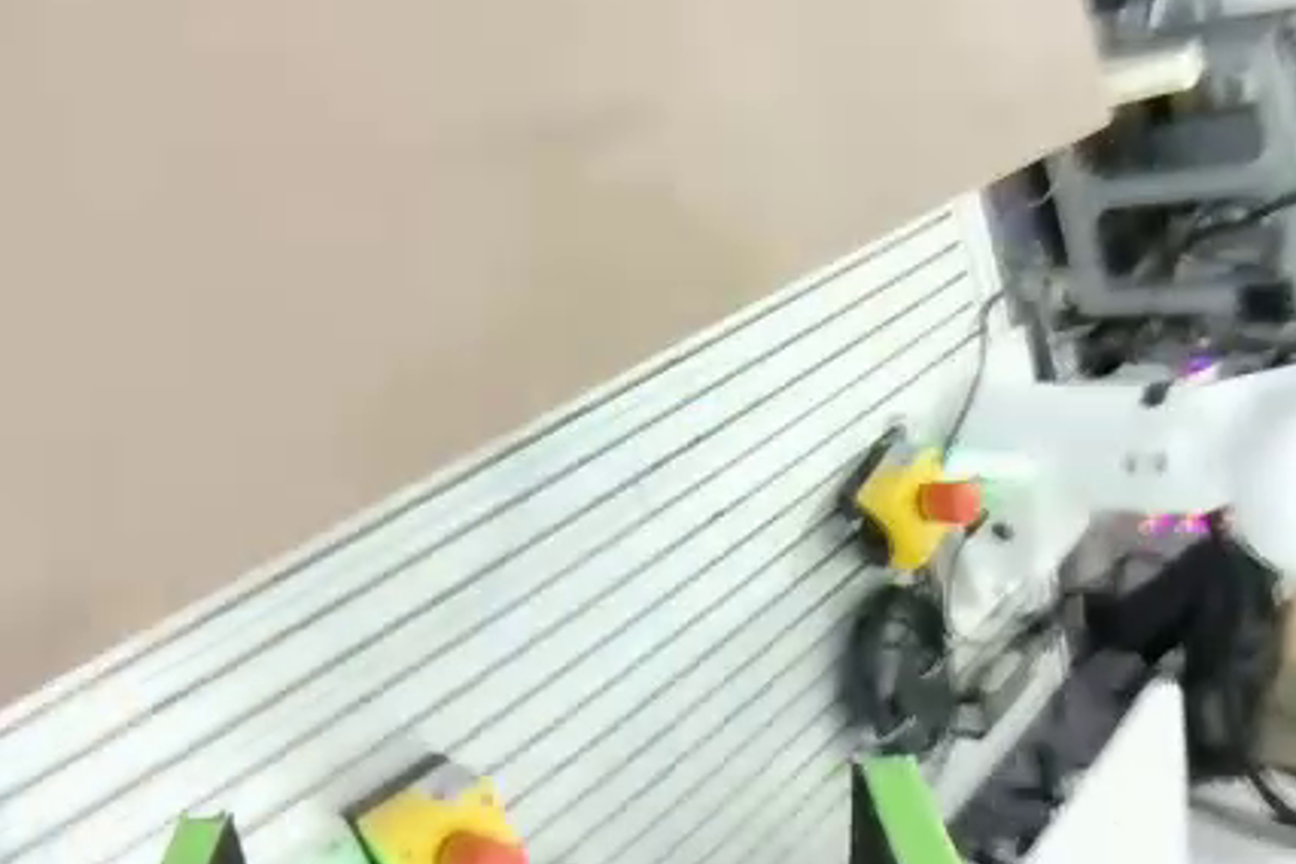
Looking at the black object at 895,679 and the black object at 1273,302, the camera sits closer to the black object at 895,679.
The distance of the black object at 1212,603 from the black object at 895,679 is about 206.8 cm.
